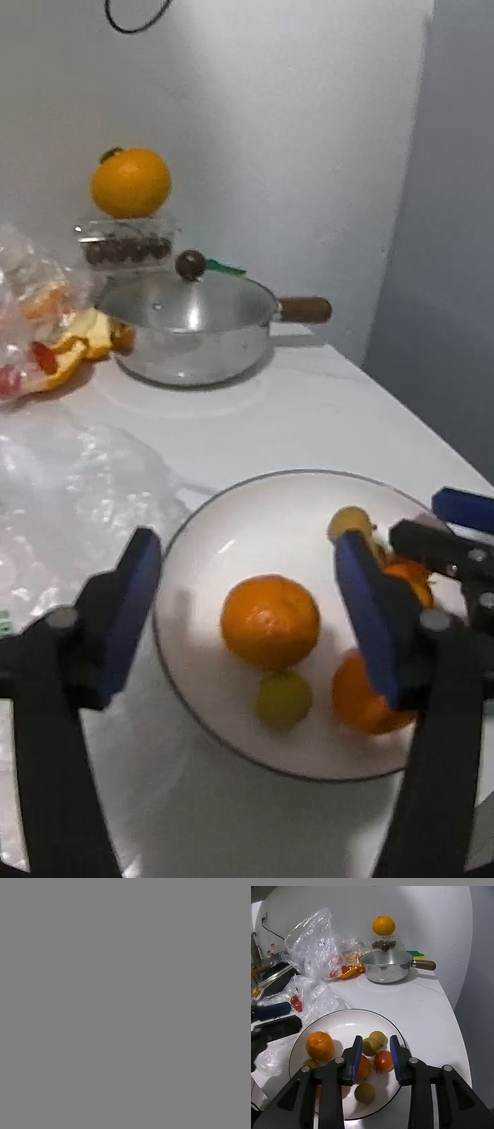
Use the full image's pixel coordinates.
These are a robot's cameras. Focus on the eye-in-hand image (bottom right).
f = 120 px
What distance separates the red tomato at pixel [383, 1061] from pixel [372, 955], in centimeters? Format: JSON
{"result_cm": 33.6}
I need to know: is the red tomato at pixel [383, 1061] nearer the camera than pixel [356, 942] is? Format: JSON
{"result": true}
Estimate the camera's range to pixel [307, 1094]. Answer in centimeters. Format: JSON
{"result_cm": 4.7}
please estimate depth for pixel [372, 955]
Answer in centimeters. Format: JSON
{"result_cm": 36.2}
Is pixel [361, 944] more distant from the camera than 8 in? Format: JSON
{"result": true}
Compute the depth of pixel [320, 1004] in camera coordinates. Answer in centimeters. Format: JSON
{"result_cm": 19.9}
